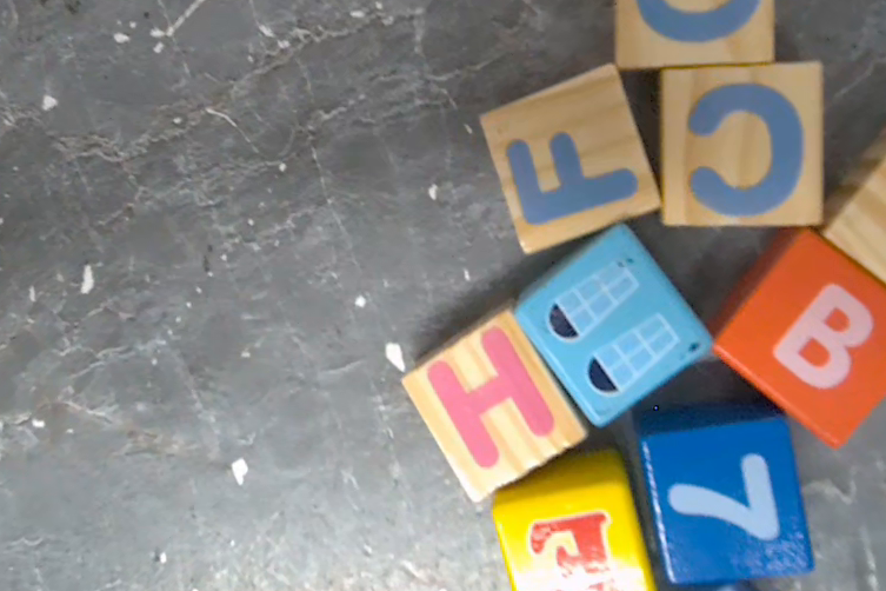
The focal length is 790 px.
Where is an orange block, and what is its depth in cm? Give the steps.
Location: (814, 329)
Endpoints: (768, 396), (868, 273)
Apparent size = √((868 - 768)² + (396 - 273)²) = 159 px
True size ≈ 2.9 cm
Distance = focal length × true size / apparent size = 790 × 2.9 / 159 = 14.4 cm
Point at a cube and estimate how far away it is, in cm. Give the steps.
Location: (571, 535)
Endpoints: (507, 567), (642, 533)
Apparent size = √((642 - 507)² + (567 - 533)²) = 139 px
True size ≈ 2.9 cm
Distance = focal length × true size / apparent size = 790 × 2.9 / 139 = 16.5 cm
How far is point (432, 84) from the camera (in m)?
0.186
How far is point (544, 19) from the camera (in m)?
0.179
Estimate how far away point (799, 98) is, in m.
0.154
